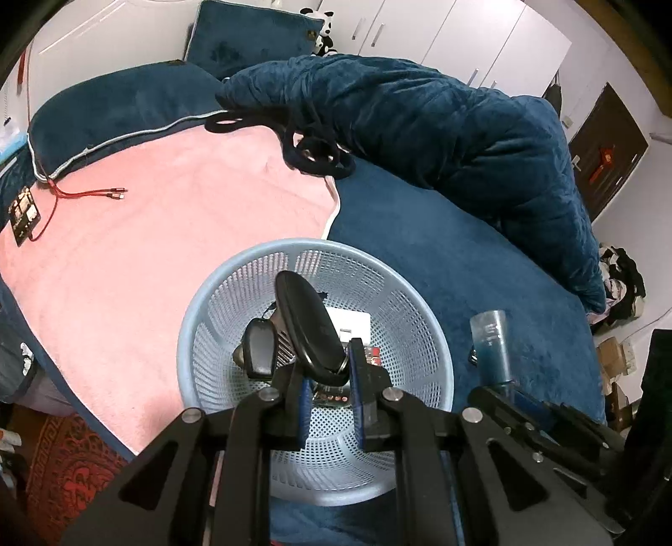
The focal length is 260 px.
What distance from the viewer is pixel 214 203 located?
364 millimetres

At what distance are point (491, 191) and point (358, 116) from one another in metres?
0.422

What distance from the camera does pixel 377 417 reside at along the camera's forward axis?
0.229ft

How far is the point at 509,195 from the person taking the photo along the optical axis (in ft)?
1.946

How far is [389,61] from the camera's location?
1.716 ft

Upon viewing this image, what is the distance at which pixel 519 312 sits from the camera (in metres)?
0.482

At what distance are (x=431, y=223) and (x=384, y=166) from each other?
22.7 cm

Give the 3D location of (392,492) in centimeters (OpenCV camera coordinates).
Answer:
(6.1, 22.9, 20.6)

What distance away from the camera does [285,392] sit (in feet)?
0.267

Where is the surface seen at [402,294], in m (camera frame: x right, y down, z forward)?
(0.078, 0.016, 0.293)

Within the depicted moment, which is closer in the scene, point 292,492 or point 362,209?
point 292,492

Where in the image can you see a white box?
(351,324)

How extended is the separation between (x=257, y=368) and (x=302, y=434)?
0.591ft

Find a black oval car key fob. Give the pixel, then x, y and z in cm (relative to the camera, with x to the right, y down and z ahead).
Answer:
[309,325], at (-1.1, 1.9, 11.0)

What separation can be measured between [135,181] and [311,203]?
0.327 m

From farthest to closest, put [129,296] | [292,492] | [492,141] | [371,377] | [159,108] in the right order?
[492,141], [159,108], [129,296], [292,492], [371,377]

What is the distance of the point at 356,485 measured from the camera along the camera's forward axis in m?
0.158

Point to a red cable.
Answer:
[83, 195]

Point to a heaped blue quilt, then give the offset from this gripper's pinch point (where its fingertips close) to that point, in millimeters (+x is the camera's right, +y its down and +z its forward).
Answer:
(440, 126), offset (266, -423, 400)

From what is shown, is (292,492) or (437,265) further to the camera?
(437,265)

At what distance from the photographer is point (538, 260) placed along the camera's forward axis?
67.2 cm

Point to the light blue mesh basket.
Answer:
(202, 331)
